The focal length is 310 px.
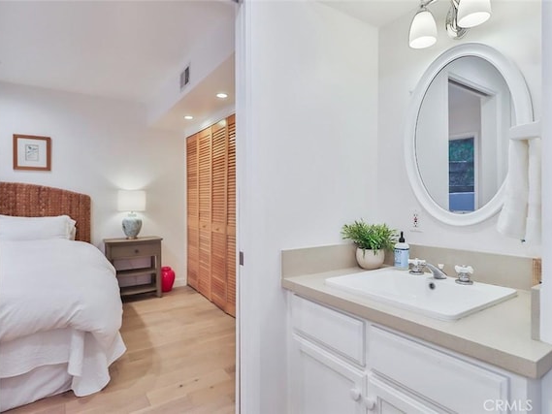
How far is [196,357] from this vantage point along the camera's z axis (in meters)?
2.45

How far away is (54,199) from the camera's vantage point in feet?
12.1

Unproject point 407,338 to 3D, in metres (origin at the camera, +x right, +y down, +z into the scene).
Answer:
(0.43, 0.43, 1.01)

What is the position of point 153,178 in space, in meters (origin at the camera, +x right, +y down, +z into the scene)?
(-1.67, -0.39, 4.34)

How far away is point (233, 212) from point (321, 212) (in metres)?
1.70

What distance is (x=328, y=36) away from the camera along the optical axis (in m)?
1.71

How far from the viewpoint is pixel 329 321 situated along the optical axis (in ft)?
4.25

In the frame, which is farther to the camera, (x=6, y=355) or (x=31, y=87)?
(x=31, y=87)

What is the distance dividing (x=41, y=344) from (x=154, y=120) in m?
2.77

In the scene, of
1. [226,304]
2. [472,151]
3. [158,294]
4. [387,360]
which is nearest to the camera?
[387,360]

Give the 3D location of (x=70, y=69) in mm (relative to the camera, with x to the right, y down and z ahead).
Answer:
(-1999, -1341, 3099)

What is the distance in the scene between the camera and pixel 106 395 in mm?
2003

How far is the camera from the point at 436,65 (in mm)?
1667

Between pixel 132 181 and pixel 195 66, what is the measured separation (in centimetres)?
213

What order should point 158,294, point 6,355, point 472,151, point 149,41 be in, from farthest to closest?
point 158,294
point 149,41
point 6,355
point 472,151

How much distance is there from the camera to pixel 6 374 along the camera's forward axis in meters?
1.84

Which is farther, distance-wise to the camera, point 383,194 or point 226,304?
point 226,304

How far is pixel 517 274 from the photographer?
1.32 meters

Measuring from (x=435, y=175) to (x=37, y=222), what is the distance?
3792 millimetres

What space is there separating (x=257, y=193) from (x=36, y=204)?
3.37m

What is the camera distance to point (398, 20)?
184cm

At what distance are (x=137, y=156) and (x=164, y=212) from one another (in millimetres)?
832

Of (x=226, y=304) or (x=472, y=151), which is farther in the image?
(x=226, y=304)
